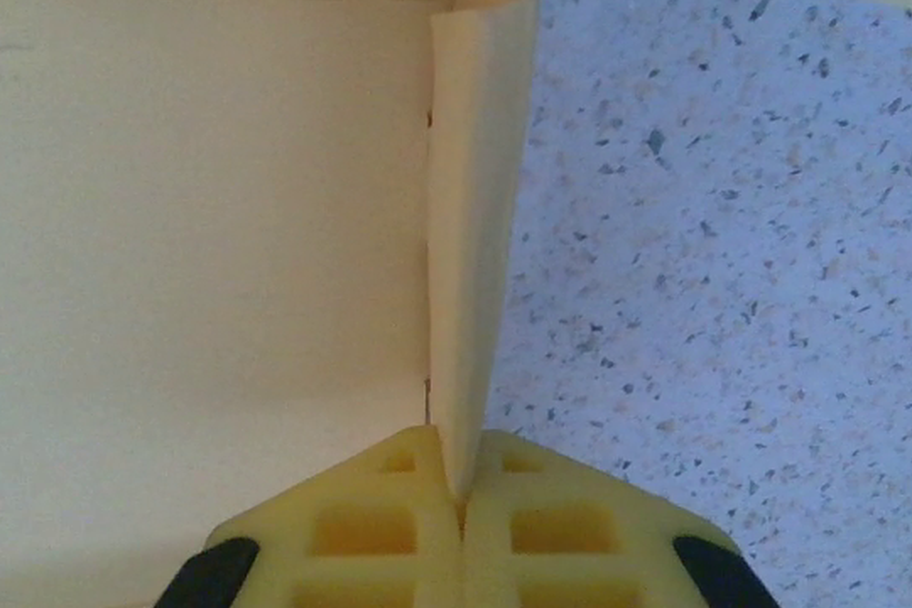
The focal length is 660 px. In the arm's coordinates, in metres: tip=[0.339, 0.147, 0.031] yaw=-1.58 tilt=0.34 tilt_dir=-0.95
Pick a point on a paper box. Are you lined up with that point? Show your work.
Paper box: pixel (164, 228)
Where the gripper would land: (435, 406)
Offset right in the image ≈ -0.038 m
Offset up in the image ≈ 0.033 m
Image right, in the arm's axes = (cos(yaw), sin(yaw)) = (cos(-1.58), sin(-1.58)) = (-0.009, -1.000)
Image up, in the arm's axes = (-sin(yaw), cos(yaw)) = (1.000, -0.009)
Move = offset right * image right + offset up * image up = -0.038 * (-0.009, -1.000) + 0.033 * (1.000, -0.009) = (0.033, 0.038) m
Goal = tip + move = (0.339, 0.147) + (0.033, 0.038) = (0.372, 0.185) m
Length of the move = sqrt(0.033^2 + 0.038^2) = 0.050 m
Lined up (within 0.02 m)? 0.050 >= 0.02, so no
